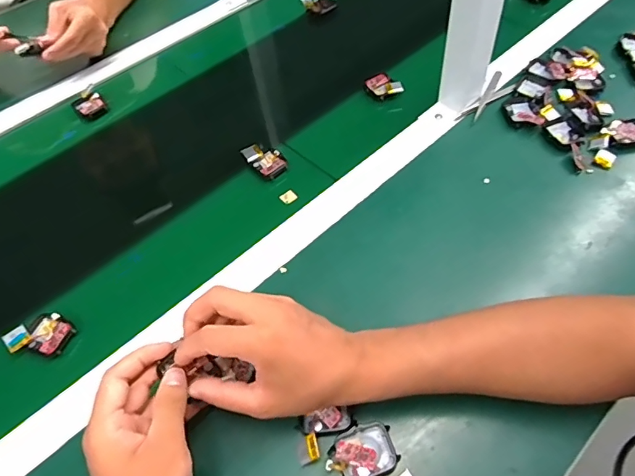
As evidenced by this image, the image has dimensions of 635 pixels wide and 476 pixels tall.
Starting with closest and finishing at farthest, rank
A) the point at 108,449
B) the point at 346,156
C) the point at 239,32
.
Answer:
1. the point at 108,449
2. the point at 346,156
3. the point at 239,32

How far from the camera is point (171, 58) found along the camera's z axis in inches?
32.61

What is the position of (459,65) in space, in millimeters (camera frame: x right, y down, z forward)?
(166, -201, 530)

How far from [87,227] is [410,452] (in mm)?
913

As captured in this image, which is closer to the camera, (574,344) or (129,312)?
(574,344)

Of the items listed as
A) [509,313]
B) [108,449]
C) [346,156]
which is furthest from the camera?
[346,156]

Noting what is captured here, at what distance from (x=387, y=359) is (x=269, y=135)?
2.404ft

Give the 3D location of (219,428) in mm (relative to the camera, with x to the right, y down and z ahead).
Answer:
(-79, 155, 378)

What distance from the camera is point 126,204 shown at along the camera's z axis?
3.410 ft

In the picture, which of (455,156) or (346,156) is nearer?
(455,156)

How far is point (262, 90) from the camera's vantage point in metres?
0.92

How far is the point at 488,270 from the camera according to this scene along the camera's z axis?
0.46m

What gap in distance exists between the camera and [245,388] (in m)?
0.33

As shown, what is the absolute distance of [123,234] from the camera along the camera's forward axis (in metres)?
1.05

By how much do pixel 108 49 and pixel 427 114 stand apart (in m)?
0.50

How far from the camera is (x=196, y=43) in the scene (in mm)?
830

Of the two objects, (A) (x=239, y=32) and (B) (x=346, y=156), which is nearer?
(B) (x=346, y=156)

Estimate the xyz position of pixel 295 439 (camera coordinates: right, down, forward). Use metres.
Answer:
(-0.018, 0.162, 0.372)

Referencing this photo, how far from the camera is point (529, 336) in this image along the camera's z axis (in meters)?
0.33

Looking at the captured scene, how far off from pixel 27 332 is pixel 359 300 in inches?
12.30

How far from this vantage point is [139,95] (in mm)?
677

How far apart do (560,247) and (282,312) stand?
30.1 cm

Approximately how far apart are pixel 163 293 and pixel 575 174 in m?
0.46
